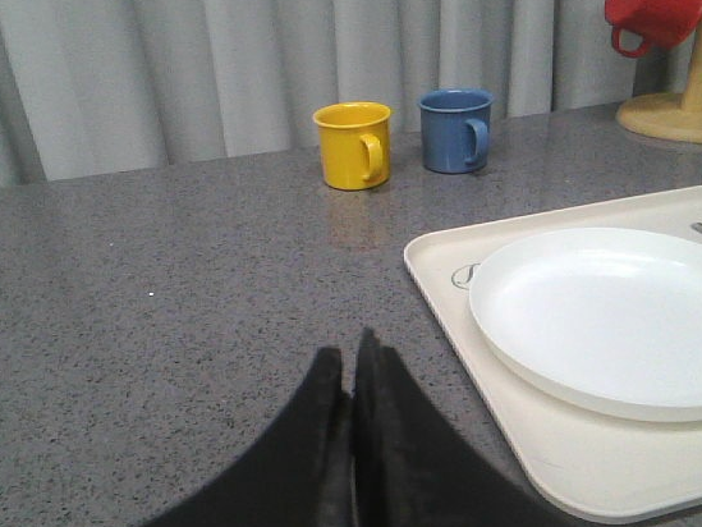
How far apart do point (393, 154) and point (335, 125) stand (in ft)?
0.42

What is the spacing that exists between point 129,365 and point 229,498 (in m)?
0.35

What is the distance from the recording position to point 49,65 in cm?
64.1

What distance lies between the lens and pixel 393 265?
0.48 m

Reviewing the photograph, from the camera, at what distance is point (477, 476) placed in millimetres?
75

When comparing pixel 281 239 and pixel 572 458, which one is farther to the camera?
pixel 281 239

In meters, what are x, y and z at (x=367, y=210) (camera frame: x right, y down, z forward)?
(0.015, -0.048, 0.569)

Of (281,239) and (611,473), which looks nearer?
(611,473)

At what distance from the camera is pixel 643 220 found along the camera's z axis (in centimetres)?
50.2

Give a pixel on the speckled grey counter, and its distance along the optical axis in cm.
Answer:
(142, 303), 45.9 cm

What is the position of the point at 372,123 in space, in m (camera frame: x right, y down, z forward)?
(0.020, -0.128, 0.572)

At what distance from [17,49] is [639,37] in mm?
652

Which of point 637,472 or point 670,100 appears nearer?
point 637,472

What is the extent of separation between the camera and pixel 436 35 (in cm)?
71.5

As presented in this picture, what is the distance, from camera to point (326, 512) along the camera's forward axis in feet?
0.23

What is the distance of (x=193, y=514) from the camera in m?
0.07

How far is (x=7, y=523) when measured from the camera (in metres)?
0.30

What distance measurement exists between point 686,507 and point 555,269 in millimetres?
197
